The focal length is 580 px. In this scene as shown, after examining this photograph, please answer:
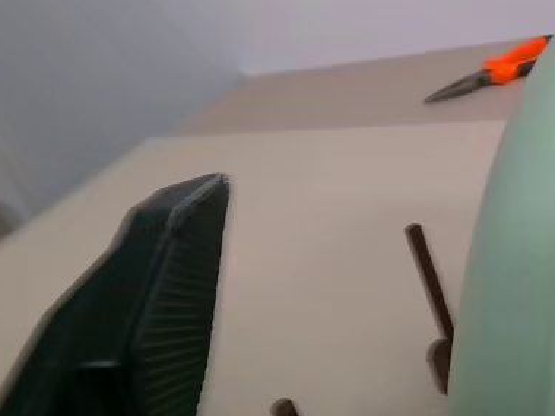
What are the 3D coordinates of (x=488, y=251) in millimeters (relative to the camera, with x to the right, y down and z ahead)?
(29, 6, 79)

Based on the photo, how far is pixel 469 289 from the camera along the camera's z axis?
0.080 metres

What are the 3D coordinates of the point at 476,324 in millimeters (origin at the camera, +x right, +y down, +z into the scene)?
(27, 16, 77)

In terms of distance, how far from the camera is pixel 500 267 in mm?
76

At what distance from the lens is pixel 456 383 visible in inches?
3.11

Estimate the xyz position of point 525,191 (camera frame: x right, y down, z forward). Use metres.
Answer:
(0.034, -0.002, 0.078)

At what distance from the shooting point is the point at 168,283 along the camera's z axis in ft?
0.233

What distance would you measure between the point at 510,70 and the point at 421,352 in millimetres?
351

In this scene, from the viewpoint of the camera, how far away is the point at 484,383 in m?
0.075

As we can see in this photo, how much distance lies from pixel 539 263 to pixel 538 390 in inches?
0.61

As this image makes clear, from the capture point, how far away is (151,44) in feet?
3.144

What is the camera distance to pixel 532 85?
0.302ft

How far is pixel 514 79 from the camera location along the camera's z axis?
53.9 centimetres

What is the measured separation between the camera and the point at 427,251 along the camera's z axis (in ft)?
0.840
